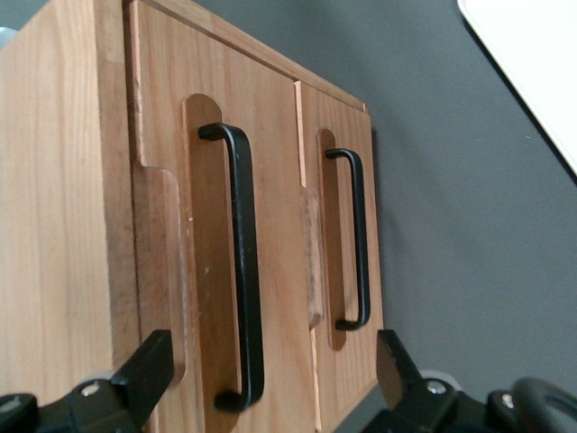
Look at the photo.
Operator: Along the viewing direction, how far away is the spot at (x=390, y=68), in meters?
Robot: 0.413 meters
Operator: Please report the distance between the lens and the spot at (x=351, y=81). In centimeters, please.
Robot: 44.3 centimeters
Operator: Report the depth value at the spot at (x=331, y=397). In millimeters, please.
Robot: 291 millimeters
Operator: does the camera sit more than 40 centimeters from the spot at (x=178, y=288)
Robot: No
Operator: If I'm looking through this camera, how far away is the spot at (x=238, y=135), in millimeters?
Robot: 191 millimeters
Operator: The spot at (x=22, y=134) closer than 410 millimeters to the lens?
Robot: Yes
